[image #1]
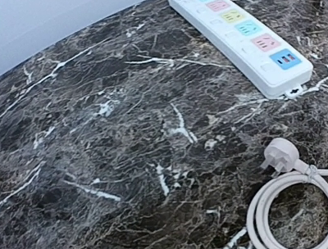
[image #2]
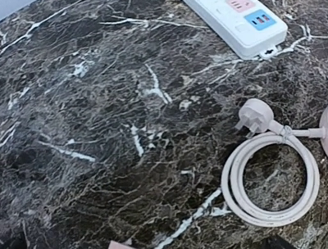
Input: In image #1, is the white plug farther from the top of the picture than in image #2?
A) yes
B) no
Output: A)
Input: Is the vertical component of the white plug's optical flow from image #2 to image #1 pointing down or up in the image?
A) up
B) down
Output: B)
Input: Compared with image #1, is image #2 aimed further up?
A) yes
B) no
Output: B)
